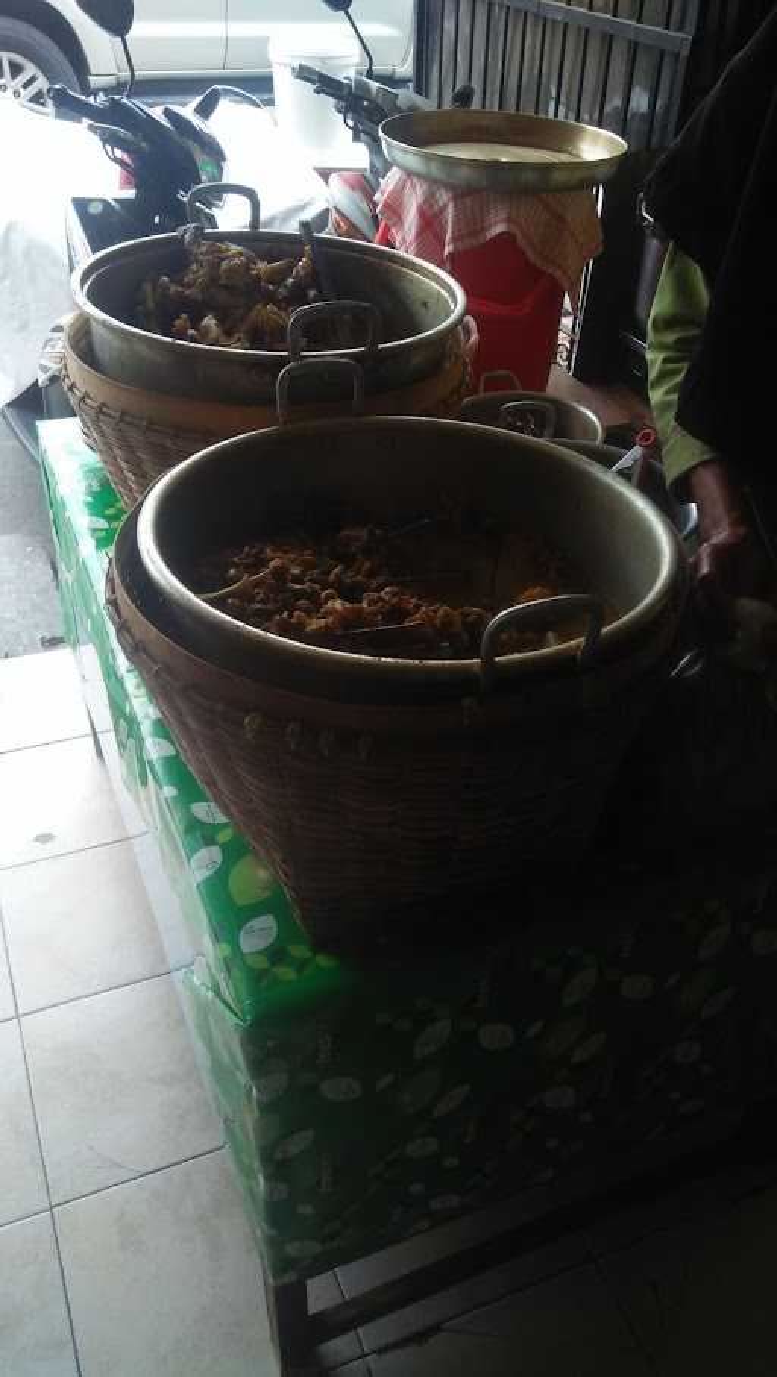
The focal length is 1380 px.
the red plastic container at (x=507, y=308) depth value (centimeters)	203.9
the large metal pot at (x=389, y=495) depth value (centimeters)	141.5
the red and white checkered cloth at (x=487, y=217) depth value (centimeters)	193.6
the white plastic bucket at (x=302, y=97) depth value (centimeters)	335.2
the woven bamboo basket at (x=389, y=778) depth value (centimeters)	108.7
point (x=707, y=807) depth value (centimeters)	134.0
